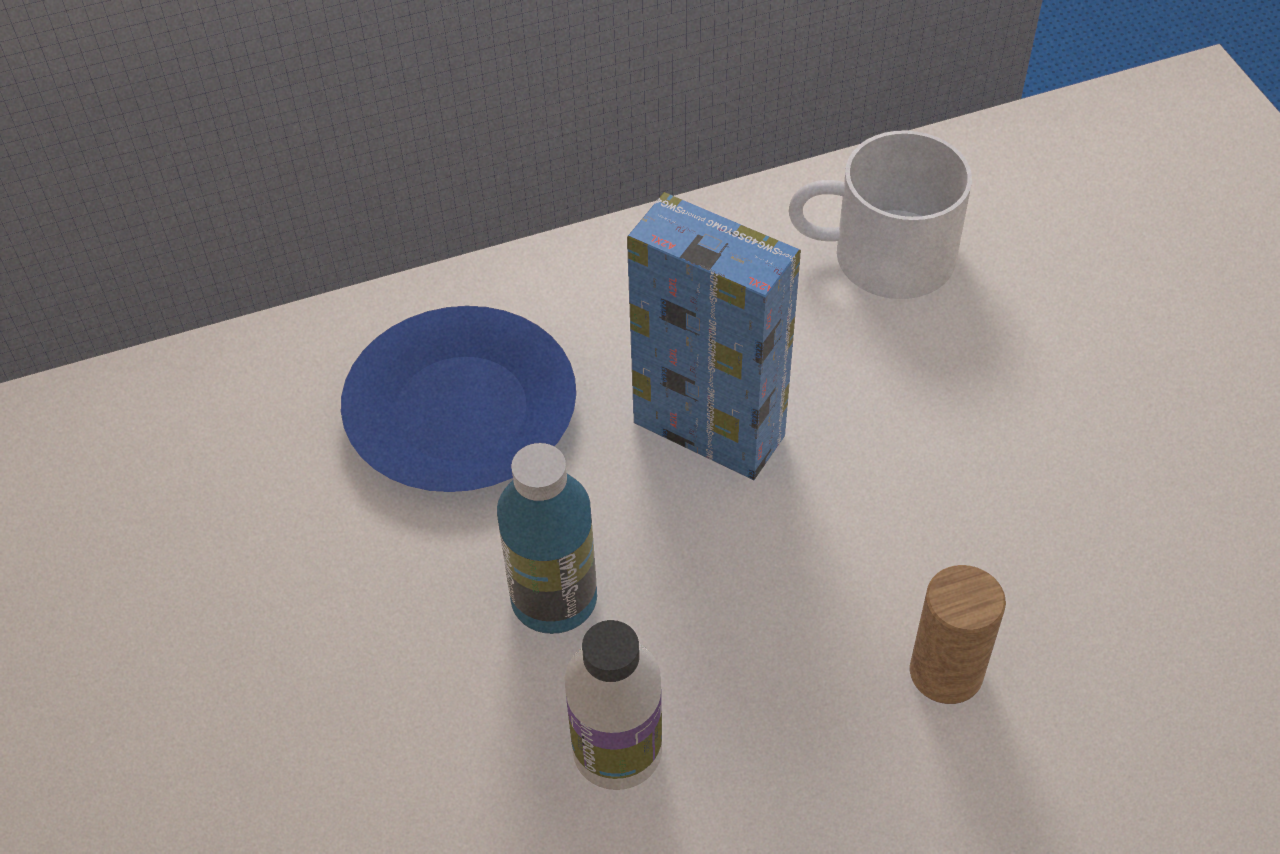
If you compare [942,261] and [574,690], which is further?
[942,261]

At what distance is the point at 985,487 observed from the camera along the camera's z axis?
1.078 metres

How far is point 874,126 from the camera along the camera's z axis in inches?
65.16

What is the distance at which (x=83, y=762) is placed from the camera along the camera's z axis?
3.194 feet

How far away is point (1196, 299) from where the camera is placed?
1170mm

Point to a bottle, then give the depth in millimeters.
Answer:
(547, 542), 940 millimeters

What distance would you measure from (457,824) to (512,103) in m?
0.727

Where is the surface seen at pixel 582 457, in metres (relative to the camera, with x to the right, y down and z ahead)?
(-0.038, 0.020, 1.098)

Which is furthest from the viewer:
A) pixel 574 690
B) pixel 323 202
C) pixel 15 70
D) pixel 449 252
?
pixel 449 252

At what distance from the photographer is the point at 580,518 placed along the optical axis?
37.25 inches

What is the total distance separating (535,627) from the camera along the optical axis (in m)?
1.017

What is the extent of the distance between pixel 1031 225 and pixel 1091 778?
1.426ft

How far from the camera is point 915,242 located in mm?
1129

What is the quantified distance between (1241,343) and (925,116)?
0.597 meters

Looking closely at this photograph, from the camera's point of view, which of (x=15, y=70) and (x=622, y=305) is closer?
(x=622, y=305)

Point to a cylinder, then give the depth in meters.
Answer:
(956,633), 0.919 meters

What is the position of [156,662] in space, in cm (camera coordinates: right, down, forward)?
(-29.3, 14.3, 101.2)

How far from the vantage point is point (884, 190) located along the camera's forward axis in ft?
3.949

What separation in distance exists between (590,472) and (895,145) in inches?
12.59
